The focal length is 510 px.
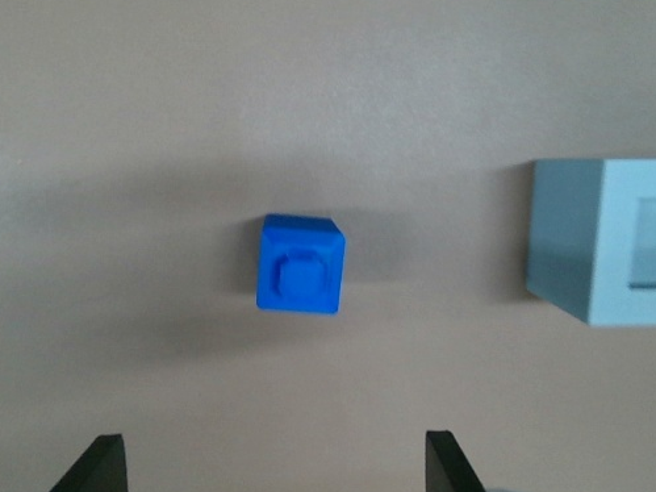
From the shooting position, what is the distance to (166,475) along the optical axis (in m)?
0.363

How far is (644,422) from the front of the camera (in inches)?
14.97

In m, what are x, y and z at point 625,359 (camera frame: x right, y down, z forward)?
(0.216, 0.083, 0.371)

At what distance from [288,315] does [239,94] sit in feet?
0.492

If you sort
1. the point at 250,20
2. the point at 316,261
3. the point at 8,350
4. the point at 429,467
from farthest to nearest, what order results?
1. the point at 8,350
2. the point at 250,20
3. the point at 316,261
4. the point at 429,467

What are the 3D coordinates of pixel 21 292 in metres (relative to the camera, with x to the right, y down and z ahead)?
(-0.208, 0.032, 0.335)

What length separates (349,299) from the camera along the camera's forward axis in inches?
13.80

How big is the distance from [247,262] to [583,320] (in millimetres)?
207

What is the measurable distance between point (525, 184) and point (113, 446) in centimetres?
30.0

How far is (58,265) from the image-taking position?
33.3 cm

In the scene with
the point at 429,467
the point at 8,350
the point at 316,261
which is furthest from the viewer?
the point at 8,350

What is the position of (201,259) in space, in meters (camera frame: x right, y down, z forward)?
(-0.085, 0.009, 0.339)

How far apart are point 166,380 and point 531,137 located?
0.983 ft

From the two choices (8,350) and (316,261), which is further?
(8,350)

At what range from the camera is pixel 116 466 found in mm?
131

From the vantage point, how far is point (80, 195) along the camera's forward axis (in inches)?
12.85

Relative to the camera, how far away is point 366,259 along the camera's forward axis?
0.346 metres

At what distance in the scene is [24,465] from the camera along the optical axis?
355 millimetres

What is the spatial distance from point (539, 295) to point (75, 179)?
31.3 centimetres

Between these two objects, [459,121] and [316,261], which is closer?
[316,261]

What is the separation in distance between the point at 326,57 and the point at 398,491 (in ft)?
1.027

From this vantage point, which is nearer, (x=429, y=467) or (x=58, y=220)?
(x=429, y=467)

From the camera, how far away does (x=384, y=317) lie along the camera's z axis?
1.162 feet
